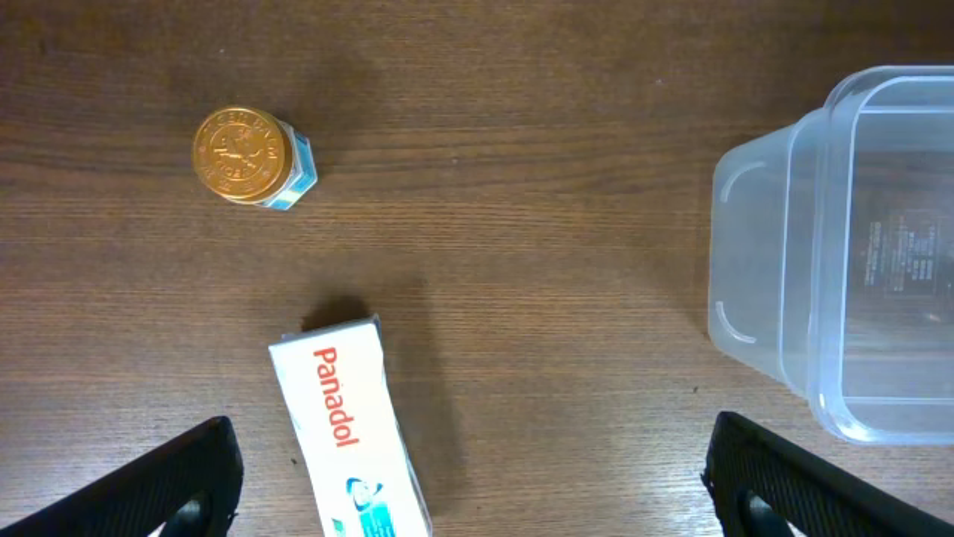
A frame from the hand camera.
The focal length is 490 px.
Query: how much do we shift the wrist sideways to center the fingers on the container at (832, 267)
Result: Right 12.4 cm
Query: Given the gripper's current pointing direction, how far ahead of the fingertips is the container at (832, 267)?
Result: 8.0 cm
